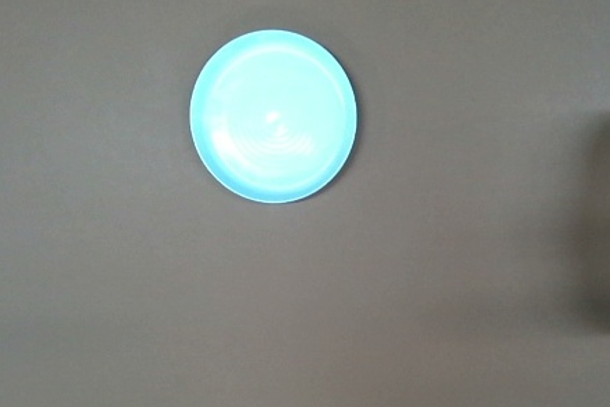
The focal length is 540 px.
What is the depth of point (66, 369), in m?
0.666
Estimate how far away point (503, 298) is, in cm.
62.5
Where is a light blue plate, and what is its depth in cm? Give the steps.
Position in the image: (273, 111)
Endpoints: (273, 31), (273, 202)
Apparent size = 202 - 31 = 171 px
Actual size ≈ 18.4 cm
Distance from the camera = focal length × actual size / apparent size = 540 × 18.4 / 171 = 58.1 cm
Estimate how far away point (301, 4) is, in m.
0.582
